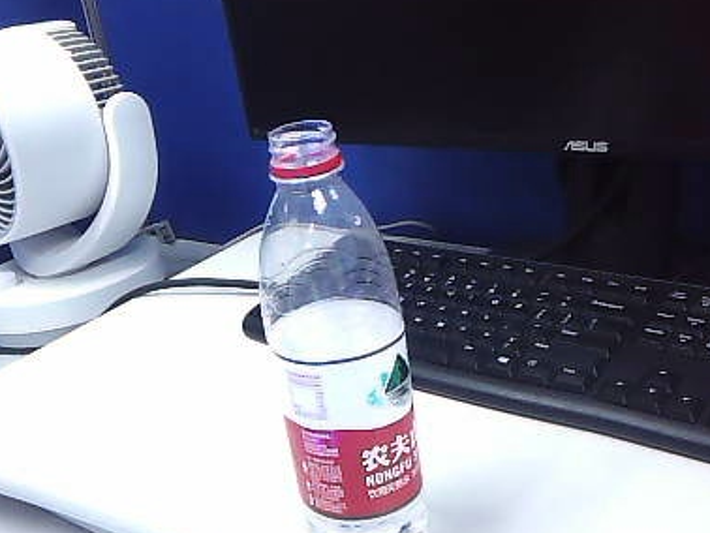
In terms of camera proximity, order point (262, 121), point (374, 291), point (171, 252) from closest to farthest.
point (374, 291) → point (262, 121) → point (171, 252)

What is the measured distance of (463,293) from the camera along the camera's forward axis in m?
0.645

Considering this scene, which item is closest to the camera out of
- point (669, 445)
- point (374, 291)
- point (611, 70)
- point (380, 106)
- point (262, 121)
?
point (374, 291)

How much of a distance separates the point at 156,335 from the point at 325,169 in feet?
1.333

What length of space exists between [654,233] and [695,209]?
0.095m

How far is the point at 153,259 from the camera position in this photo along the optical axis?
89.6cm

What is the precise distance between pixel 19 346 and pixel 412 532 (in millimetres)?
548

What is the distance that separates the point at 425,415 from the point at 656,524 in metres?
0.162

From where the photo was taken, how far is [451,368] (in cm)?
57.5

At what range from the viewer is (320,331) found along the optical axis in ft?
1.194

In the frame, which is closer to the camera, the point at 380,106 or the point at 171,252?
the point at 380,106

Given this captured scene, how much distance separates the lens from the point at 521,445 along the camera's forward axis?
1.687 ft

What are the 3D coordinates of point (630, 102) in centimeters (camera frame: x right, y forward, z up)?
(17.3, 54.9, 10.3)

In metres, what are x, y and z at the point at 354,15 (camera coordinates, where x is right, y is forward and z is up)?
(-0.001, 0.639, 0.186)

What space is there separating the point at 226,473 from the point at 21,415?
0.623ft

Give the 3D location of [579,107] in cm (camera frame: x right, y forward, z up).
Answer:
(14.7, 56.9, 10.4)

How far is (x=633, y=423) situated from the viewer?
500 millimetres

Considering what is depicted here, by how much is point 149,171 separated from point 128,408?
31.5 cm

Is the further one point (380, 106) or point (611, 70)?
point (380, 106)

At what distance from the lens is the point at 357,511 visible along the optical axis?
41.0 cm

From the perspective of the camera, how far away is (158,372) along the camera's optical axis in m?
0.653

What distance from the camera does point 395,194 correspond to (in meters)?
0.864

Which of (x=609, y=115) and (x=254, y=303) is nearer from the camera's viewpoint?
(x=609, y=115)
